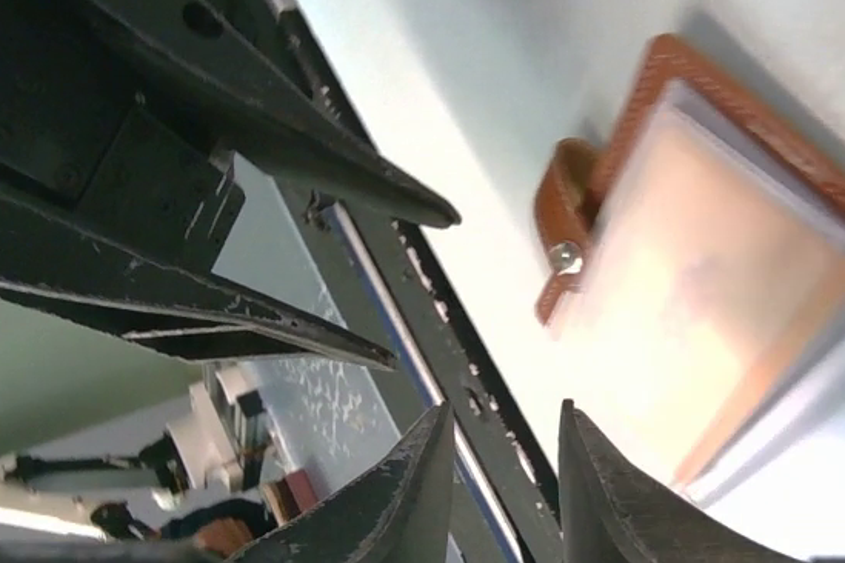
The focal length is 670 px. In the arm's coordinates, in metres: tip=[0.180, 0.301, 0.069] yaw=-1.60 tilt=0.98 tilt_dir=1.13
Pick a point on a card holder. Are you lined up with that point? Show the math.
Card holder: at (585, 168)
Spot straight below the gripper: (661, 345)
Offset right in the picture ≈ -0.038 m
Offset up in the picture ≈ 0.037 m
Picture right, in the arm's axes = (cos(yaw), sin(yaw)) = (cos(-1.60), sin(-1.60)) = (-0.029, -1.000)
Picture up, in the arm's axes = (-sin(yaw), cos(yaw)) = (1.000, -0.029)
Move = offset right * picture right + offset up * picture up = -0.038 * (-0.029, -1.000) + 0.037 * (1.000, -0.029) = (0.038, 0.037) m
New position = tip + move = (0.180, 0.301) + (0.038, 0.037) = (0.218, 0.338) m
Length of the move = sqrt(0.038^2 + 0.037^2) = 0.053 m
Lined up (within 0.02 m)? 0.053 >= 0.02, so no
